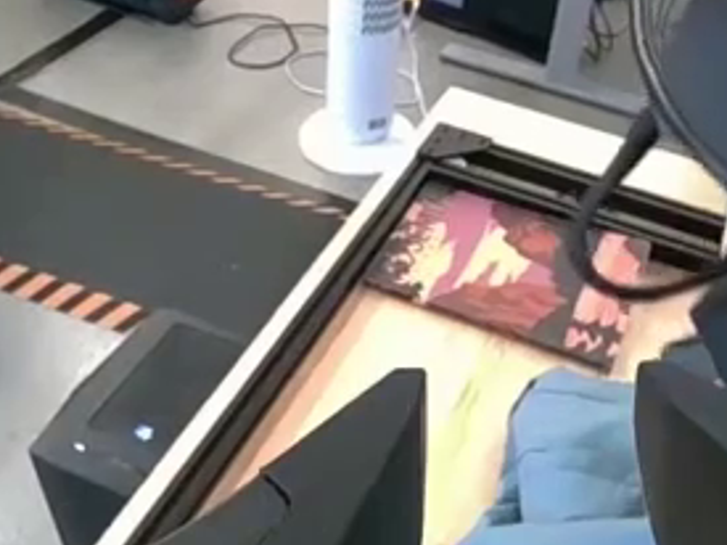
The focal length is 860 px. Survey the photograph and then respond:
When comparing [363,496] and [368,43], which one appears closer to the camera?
[363,496]

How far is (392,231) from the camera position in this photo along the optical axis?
77.7 cm

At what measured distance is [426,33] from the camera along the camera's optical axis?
8.418ft

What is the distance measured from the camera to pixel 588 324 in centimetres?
70.0

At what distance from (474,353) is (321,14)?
2126 millimetres

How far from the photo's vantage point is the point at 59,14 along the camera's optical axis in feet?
8.35

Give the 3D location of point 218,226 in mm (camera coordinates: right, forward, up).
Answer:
(-306, 1888, 101)

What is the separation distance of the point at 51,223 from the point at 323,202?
575mm

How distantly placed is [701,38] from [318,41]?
2334 mm

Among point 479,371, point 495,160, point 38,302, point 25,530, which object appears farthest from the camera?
point 38,302

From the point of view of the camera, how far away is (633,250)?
766 mm

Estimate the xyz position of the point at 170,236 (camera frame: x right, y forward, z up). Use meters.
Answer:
(-0.399, 1.856, 0.077)

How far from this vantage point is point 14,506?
140.2cm

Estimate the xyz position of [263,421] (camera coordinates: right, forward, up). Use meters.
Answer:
(-0.069, 0.626, -0.106)

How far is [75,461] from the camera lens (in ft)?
2.96

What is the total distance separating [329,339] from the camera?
0.69 metres

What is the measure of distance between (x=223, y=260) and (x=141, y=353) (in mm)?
804

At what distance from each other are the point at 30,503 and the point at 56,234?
640 mm

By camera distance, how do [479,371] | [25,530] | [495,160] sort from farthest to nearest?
[25,530], [495,160], [479,371]

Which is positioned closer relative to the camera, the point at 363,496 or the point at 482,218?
the point at 363,496

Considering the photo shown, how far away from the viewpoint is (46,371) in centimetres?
159.2

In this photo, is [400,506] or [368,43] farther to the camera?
[368,43]

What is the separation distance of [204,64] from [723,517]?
240.9cm
